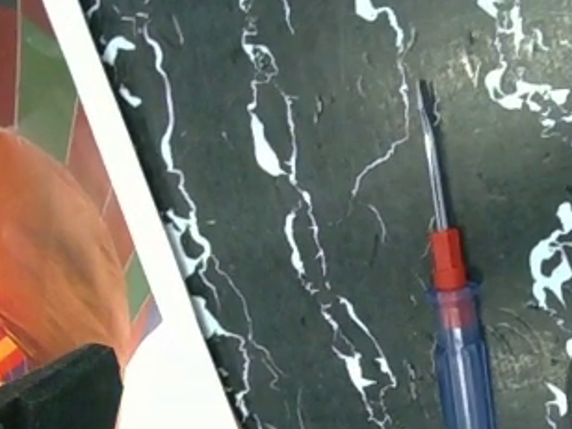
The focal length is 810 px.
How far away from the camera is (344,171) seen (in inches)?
12.91

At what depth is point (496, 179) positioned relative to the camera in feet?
1.007

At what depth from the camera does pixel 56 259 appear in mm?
370

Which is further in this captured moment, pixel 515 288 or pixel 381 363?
pixel 381 363

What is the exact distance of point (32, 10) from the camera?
1.179 ft

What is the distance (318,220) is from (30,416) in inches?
8.87

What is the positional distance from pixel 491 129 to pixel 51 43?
18.9 cm

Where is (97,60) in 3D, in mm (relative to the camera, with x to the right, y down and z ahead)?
(-77, -64, 353)

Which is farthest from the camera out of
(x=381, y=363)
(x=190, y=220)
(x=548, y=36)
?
(x=190, y=220)

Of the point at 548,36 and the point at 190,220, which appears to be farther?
the point at 190,220

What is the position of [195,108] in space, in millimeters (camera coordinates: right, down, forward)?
(-36, -44, 347)

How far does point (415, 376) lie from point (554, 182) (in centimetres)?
9.8

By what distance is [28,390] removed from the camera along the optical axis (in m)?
0.121

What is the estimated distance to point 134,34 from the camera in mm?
352

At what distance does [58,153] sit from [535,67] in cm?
20.4

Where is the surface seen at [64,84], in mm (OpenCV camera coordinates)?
(-93, -55, 360)

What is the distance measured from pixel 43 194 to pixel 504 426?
0.222 m

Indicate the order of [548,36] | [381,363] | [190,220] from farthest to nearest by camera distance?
[190,220], [381,363], [548,36]

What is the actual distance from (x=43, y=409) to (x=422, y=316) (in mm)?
223

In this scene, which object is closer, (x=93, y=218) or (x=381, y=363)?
(x=381, y=363)

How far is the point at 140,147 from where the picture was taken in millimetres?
358

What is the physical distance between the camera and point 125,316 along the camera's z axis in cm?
36.5

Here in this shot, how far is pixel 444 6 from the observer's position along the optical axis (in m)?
0.306
